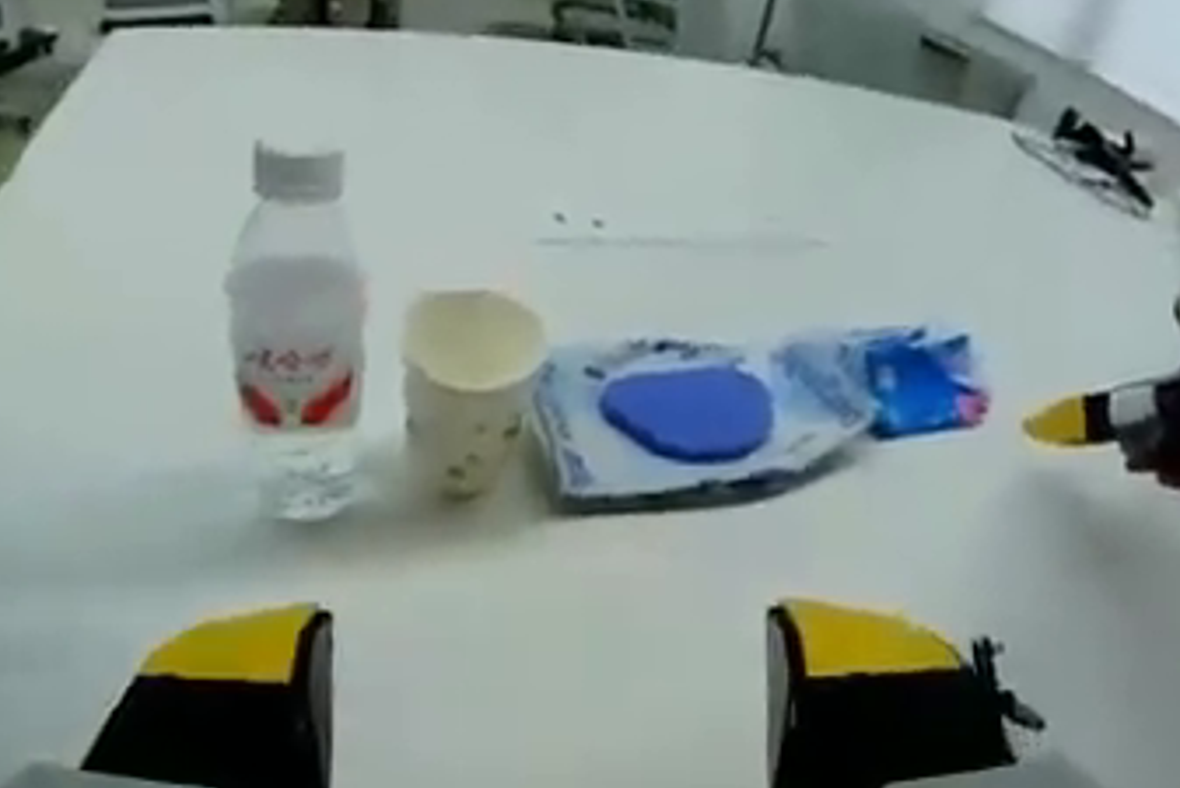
The estimated depth of the paper cup from the camera is 12 in.
The estimated length of the paper cup is 4 in.
The width of the paper cup is 2 in.
From the blue-lidded wipes pack @ (688, 418) to the paper cup @ (467, 386) it is 6 in.
